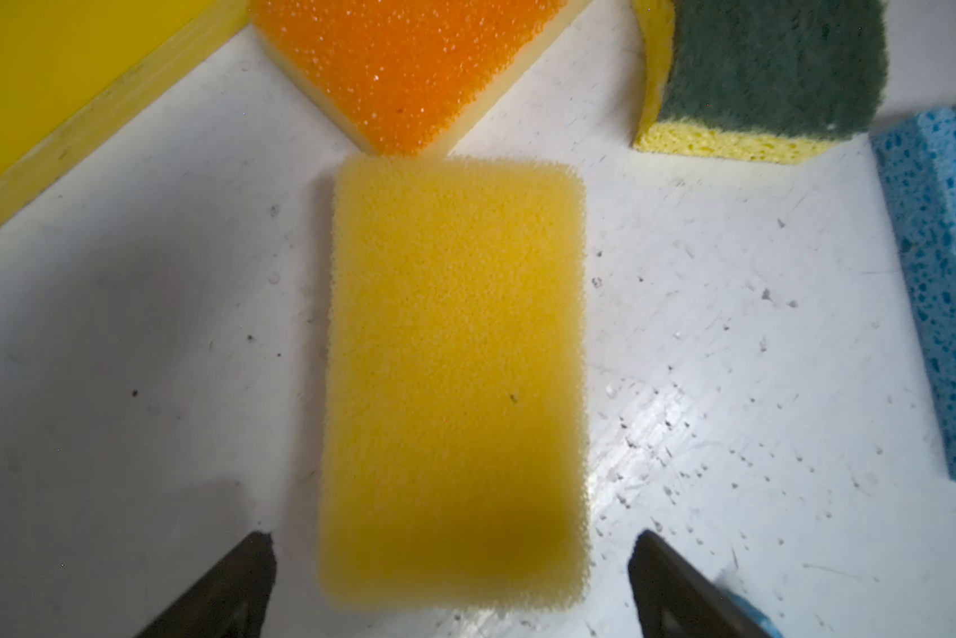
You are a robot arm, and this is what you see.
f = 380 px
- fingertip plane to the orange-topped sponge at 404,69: 8 centimetres
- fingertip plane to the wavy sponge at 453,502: 1 centimetre
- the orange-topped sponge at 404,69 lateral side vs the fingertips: left
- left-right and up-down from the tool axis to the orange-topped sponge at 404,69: left: 1 centimetre / up: 10 centimetres
